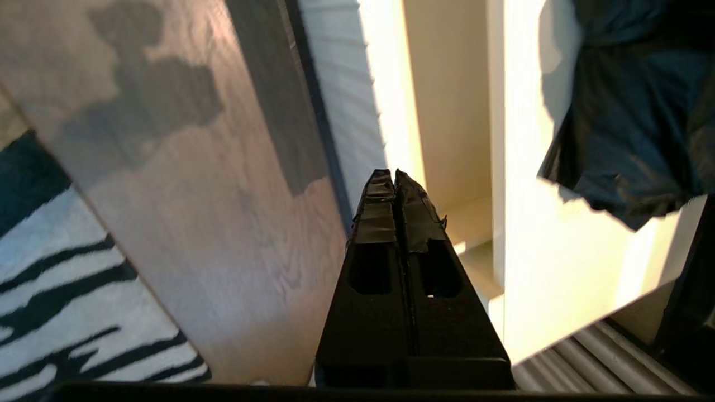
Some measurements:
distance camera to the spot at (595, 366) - 67.5 centimeters.
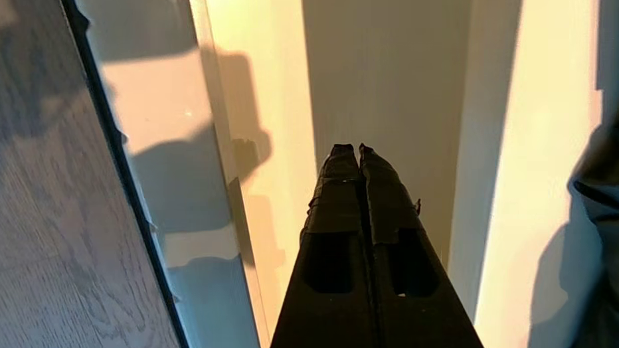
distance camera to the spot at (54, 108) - 45.3 centimeters.
